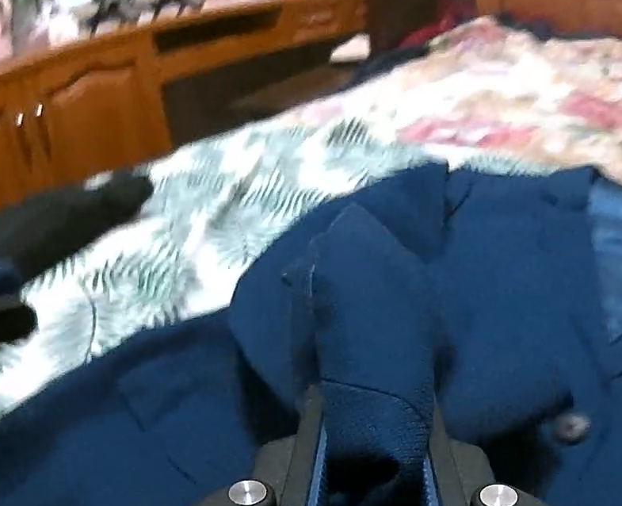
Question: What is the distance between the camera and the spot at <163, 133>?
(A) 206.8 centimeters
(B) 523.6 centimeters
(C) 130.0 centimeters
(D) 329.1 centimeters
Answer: (C)

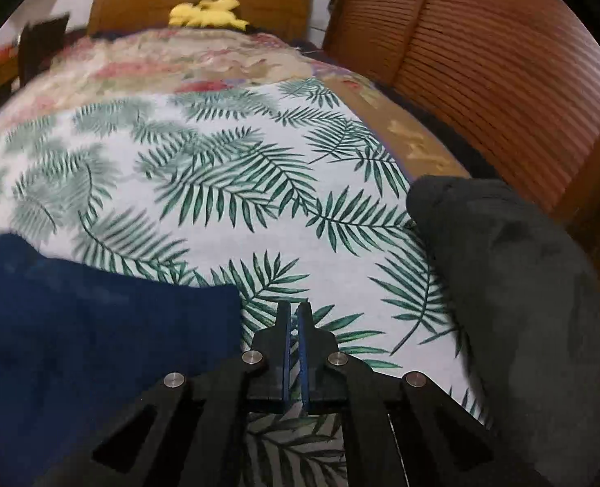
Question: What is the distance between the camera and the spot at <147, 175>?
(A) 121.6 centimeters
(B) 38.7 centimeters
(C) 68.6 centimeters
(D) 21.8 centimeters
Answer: (D)

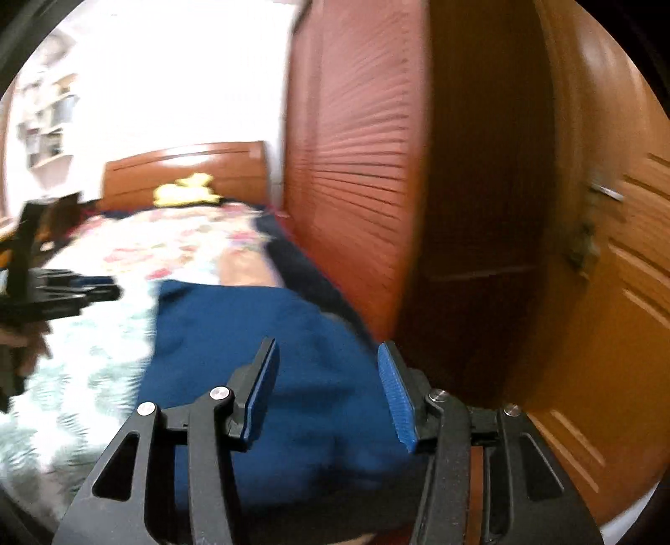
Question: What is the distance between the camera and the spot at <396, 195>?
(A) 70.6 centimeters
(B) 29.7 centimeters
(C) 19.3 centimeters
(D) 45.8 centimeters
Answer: (D)

